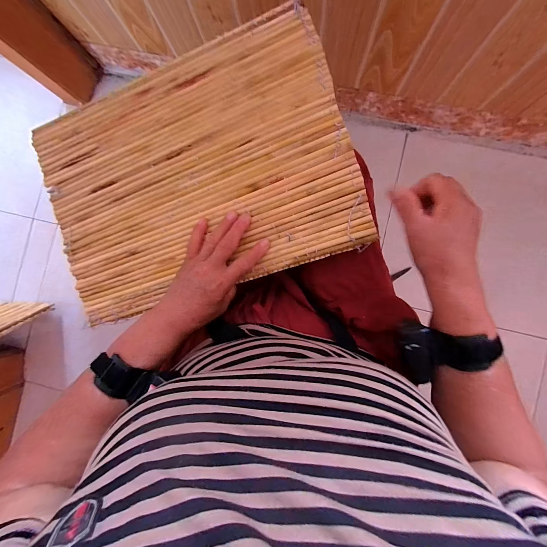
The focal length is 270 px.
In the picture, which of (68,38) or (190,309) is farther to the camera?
(68,38)

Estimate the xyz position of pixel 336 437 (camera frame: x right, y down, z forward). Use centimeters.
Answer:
(4.4, 11.5, 19.4)

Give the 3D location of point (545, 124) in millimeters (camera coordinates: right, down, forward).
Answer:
(674, -369, 646)

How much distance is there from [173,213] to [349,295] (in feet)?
0.893

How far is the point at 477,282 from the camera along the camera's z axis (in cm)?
27.3

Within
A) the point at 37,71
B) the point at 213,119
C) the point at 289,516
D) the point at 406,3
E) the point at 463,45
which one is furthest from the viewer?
the point at 37,71

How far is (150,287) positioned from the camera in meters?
0.398

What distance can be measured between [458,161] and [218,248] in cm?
78.1

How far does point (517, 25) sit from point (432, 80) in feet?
0.542

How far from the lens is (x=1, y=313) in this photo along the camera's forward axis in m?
0.773

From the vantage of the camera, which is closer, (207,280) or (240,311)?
(207,280)

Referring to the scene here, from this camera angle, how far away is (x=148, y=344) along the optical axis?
31.7 cm

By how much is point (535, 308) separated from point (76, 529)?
1007 millimetres

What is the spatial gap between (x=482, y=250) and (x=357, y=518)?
2.816 ft

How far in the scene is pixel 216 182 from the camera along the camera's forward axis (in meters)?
0.370

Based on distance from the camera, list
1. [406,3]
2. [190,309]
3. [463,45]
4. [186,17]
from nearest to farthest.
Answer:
[190,309] < [406,3] < [463,45] < [186,17]

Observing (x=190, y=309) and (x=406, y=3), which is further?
(x=406, y=3)

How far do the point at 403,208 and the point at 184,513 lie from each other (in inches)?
11.67

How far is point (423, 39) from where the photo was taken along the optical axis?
510 millimetres

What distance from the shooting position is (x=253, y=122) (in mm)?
354

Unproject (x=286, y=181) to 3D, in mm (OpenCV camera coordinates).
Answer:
(17, -122, 351)

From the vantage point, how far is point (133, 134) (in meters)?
0.383

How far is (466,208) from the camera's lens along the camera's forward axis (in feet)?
0.880
